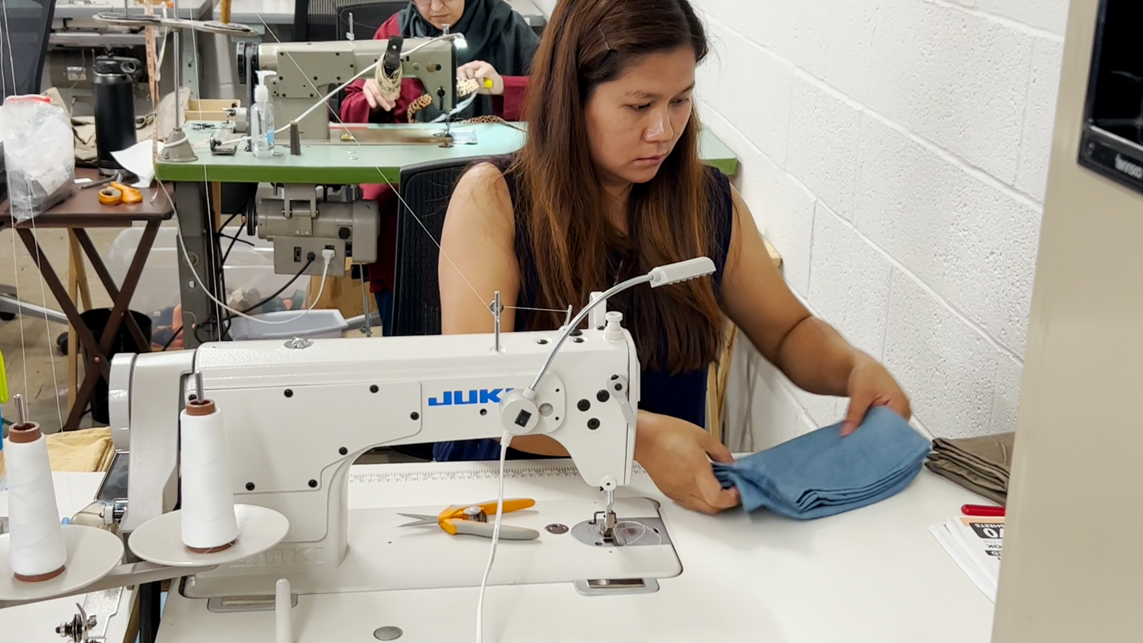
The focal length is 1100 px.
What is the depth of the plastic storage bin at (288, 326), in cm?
293.6
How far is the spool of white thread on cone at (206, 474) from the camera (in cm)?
94.0
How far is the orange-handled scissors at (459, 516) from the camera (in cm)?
118.3
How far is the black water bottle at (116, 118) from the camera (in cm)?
281.8
